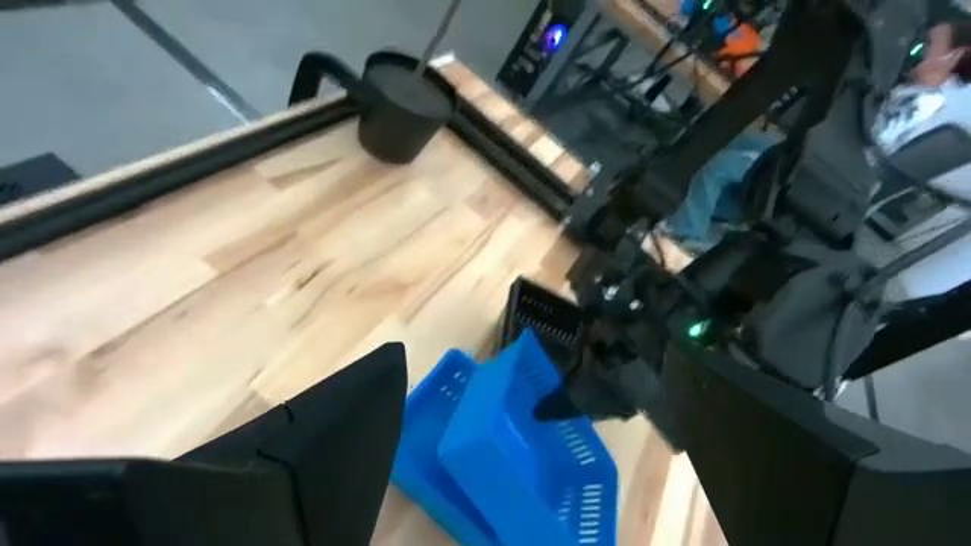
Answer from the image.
Give the straight-line distance between the blue basket at (513,486) and the tool tip. Use mm. Answer in JSON.

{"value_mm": 254}

